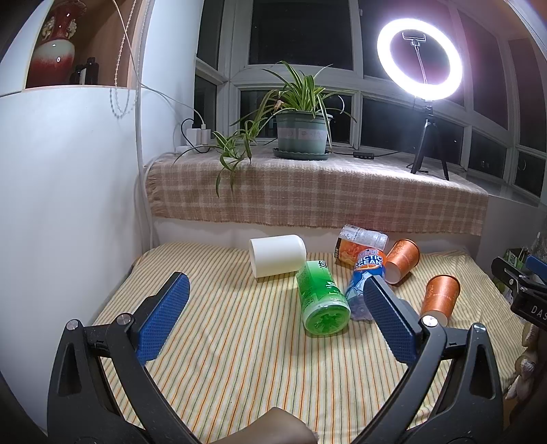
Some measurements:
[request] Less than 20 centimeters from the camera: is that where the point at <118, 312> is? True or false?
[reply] False.
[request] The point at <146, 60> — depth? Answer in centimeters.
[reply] 34.0
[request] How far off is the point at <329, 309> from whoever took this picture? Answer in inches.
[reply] 9.6
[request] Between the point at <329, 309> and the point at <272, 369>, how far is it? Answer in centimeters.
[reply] 10.7
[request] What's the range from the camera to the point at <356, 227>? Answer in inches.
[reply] 16.0
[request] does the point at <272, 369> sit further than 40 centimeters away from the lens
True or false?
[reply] False.
